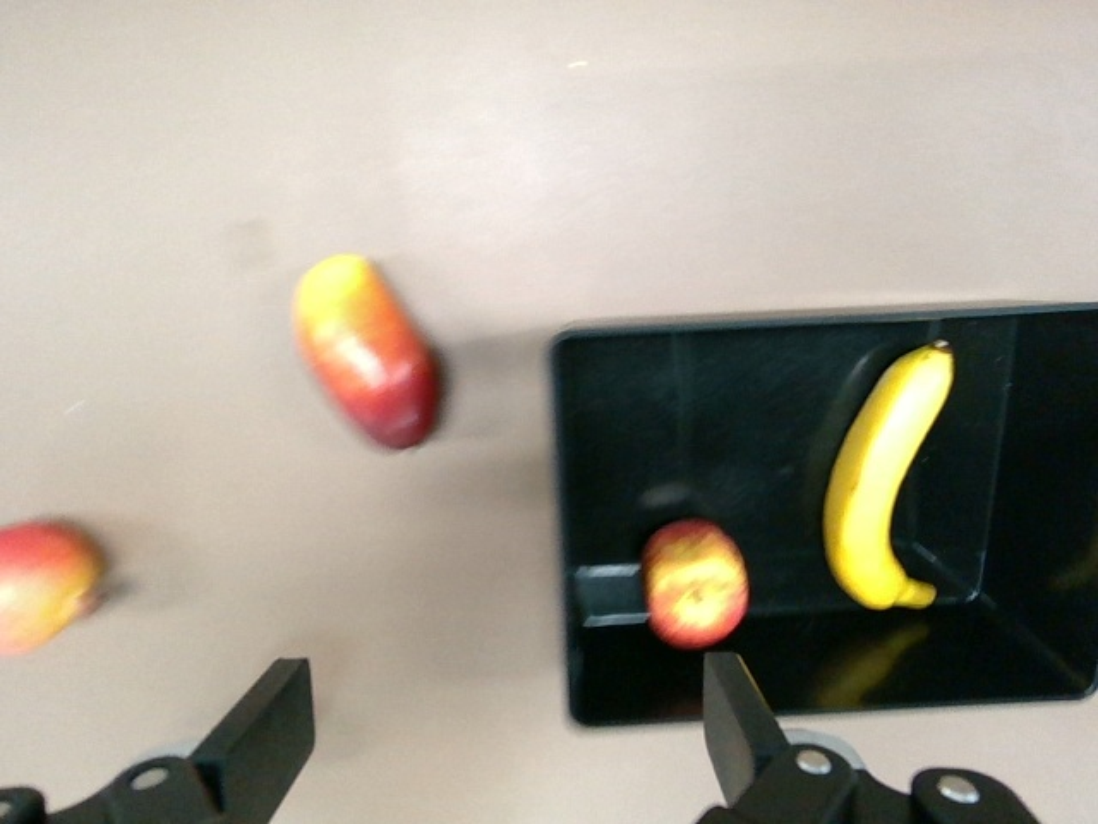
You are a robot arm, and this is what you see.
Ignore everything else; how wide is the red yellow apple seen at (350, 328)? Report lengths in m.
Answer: 0.063 m
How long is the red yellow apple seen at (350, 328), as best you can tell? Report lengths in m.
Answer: 0.119 m
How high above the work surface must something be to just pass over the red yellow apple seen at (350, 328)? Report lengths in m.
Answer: 0.055 m
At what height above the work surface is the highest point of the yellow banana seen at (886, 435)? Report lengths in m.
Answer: 0.030 m
